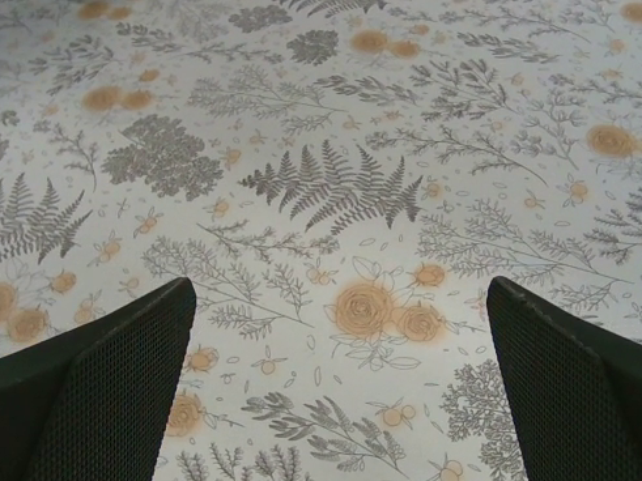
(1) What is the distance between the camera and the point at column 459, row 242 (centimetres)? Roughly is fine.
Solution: 39
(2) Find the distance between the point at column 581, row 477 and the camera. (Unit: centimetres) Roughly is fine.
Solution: 9
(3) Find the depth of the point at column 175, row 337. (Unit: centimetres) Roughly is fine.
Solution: 13
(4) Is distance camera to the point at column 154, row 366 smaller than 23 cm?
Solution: Yes.
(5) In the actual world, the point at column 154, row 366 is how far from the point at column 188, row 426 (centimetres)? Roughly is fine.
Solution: 24
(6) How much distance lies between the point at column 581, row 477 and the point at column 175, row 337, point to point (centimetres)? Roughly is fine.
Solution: 10
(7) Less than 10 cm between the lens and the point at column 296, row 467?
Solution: No.
